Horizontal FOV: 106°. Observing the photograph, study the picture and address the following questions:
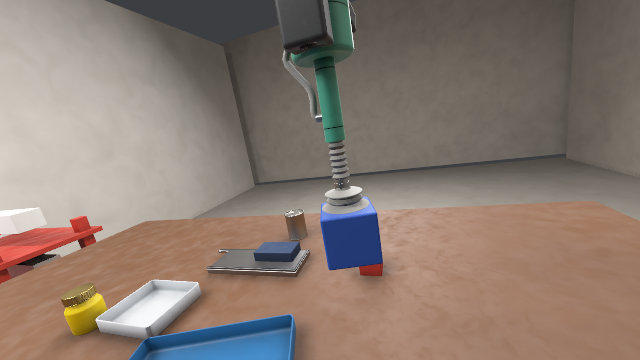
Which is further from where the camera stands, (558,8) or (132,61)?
(558,8)

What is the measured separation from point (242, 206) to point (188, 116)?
1.724 meters

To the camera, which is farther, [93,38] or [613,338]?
[93,38]

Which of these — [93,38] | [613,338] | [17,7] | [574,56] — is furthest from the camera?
[574,56]

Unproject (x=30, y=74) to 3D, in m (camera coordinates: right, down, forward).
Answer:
(-2.736, -0.997, 2.314)

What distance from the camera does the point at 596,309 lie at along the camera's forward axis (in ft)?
1.212

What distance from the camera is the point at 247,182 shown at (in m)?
5.407

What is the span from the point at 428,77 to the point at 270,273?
4827 mm

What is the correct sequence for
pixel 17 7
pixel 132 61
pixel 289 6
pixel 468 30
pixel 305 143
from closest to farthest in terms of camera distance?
1. pixel 289 6
2. pixel 17 7
3. pixel 132 61
4. pixel 468 30
5. pixel 305 143

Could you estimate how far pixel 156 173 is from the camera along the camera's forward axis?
134.57 inches

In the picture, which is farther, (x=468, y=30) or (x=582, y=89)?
(x=468, y=30)

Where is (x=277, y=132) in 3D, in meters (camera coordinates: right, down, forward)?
(-0.962, -1.075, 5.542)

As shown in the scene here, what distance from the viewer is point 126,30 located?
319.6 cm

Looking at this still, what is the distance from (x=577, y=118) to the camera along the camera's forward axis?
11.603 feet

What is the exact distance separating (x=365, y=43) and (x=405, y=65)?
85.3 cm

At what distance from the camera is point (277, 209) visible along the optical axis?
368.3cm

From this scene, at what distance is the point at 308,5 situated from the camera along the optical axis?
0.154 meters

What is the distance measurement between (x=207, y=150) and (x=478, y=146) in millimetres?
4901

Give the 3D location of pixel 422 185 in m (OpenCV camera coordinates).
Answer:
(1.542, 0.083, 3.684)

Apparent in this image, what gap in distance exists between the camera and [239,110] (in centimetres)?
567.7

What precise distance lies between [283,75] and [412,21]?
2611 millimetres

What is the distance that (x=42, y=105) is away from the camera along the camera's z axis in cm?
237.4

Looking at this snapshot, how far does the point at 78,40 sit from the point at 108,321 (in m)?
3.638
